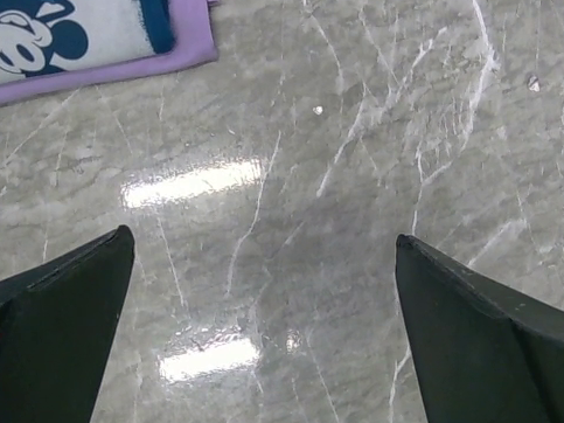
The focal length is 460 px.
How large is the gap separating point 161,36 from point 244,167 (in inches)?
4.41

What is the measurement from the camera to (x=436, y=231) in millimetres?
360

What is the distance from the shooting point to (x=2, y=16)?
0.982 ft

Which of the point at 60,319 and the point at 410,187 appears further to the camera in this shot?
the point at 410,187

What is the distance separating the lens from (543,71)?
36.1 cm

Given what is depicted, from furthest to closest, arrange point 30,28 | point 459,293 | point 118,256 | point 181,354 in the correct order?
point 181,354 > point 30,28 > point 118,256 > point 459,293

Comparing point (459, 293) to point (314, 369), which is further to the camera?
point (314, 369)

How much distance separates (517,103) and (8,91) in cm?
38.9

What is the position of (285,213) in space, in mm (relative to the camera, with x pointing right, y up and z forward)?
(3, -1, 354)

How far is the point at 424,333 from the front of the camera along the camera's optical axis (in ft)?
0.400

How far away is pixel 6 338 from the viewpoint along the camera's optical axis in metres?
0.083

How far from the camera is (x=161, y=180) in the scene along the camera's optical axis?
1.140 ft

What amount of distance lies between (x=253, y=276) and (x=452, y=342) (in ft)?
0.851

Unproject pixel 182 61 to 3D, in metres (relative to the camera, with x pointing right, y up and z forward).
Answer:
(-0.074, 0.112, 0.335)

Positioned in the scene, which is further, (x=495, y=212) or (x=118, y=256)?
(x=495, y=212)

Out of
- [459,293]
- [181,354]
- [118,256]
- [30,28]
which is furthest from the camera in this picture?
[181,354]

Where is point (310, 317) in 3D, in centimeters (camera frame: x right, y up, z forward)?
(2.2, -8.1, 35.7)

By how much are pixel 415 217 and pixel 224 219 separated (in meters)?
0.148

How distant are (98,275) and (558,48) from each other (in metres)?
0.393

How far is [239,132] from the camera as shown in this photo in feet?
1.147

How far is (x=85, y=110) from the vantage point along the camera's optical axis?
1.124ft

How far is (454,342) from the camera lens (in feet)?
0.330

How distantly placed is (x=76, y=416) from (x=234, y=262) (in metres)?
0.240
